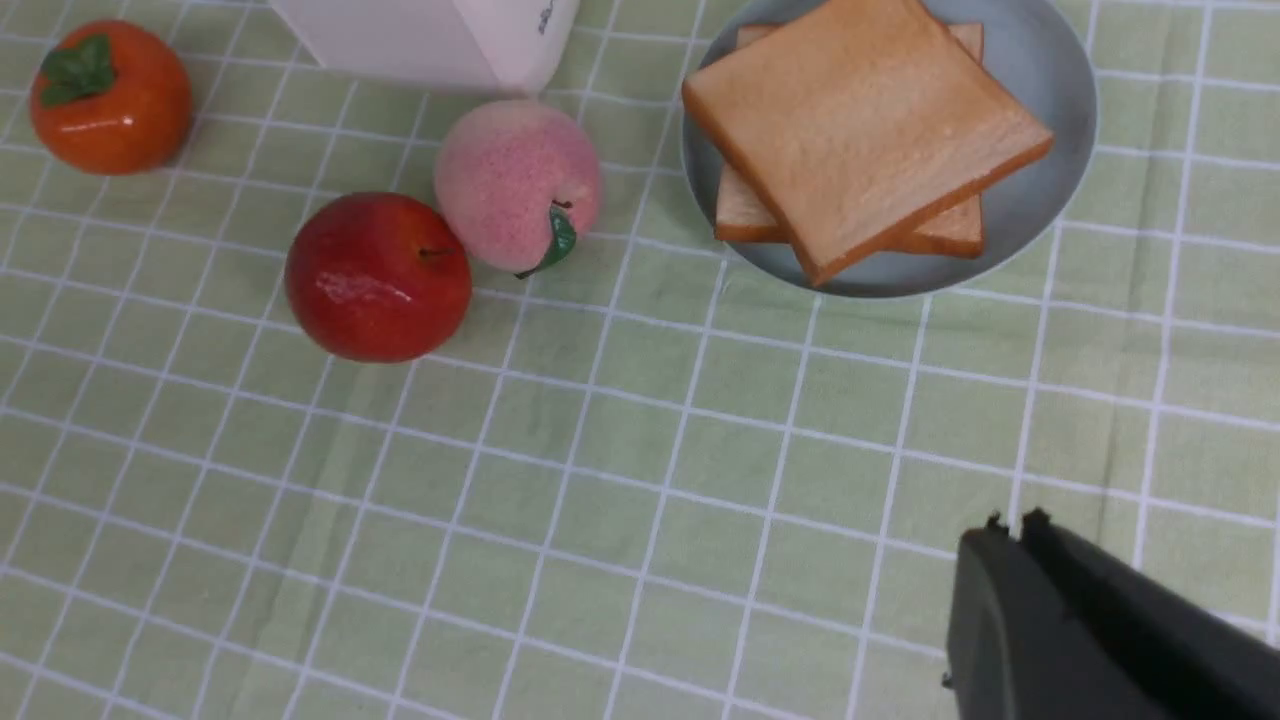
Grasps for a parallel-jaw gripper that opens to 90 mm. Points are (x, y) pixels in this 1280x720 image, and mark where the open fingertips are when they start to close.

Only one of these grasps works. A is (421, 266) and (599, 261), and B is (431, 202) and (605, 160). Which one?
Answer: B

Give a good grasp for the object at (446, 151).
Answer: [[446, 245], [598, 129]]

